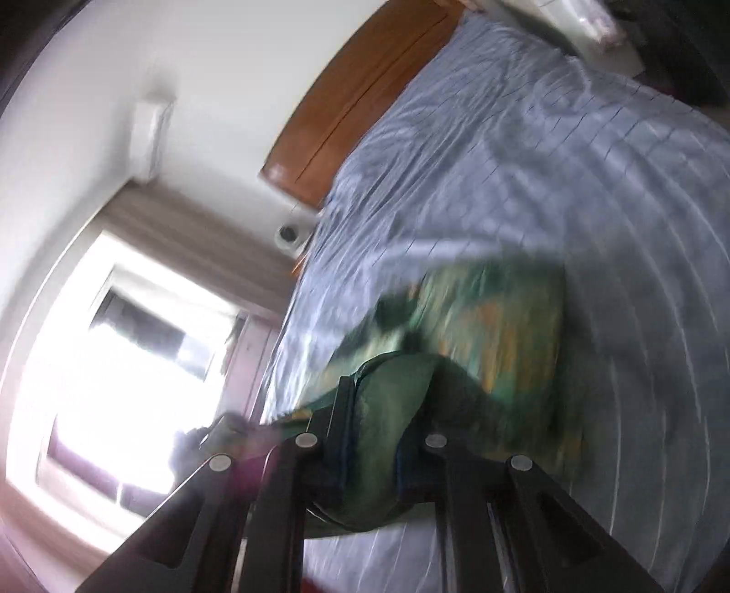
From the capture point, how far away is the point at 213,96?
52.09 inches

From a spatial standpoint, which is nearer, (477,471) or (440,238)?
(477,471)

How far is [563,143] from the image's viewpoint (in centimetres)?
32.3

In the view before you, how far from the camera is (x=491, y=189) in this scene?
0.449 metres

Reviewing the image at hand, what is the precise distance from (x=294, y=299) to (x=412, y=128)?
94.5 cm

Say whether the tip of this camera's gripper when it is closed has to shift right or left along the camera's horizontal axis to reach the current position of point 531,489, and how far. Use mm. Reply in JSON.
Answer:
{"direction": "right", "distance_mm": 42}

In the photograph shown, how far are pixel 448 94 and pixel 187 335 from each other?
10.274 ft

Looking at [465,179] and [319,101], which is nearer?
[465,179]

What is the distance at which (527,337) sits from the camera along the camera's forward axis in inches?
8.85

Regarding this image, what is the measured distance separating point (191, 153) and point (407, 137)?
6.111 ft

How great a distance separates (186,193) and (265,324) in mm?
1506

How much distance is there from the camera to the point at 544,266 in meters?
0.254

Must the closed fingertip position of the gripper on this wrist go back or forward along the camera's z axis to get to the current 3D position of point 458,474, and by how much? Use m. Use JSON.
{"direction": "back", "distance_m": 0.065}

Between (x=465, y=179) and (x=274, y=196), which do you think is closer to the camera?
(x=465, y=179)

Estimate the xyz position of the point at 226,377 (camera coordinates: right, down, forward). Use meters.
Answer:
(-1.131, 0.518, 1.972)

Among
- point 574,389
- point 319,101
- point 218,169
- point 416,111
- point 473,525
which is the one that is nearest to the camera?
point 473,525

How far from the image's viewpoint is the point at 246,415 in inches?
75.94

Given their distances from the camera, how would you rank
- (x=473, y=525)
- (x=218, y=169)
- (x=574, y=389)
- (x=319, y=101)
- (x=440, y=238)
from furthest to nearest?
(x=218, y=169) → (x=319, y=101) → (x=440, y=238) → (x=574, y=389) → (x=473, y=525)

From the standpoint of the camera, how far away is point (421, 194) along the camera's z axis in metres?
0.681

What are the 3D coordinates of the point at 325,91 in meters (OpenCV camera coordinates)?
(-0.264, -1.308, 1.268)

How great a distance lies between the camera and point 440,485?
6.5 cm

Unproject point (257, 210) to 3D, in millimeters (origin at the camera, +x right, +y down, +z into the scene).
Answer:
(-983, -898, 2208)

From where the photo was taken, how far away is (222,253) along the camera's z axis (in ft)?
7.287

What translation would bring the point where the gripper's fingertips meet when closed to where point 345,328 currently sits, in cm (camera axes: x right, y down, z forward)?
(-6.0, 0.2, 54.7)

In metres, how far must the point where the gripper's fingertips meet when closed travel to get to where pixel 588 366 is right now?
0.217

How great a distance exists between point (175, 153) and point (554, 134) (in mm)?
2650

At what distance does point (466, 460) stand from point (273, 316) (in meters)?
2.412
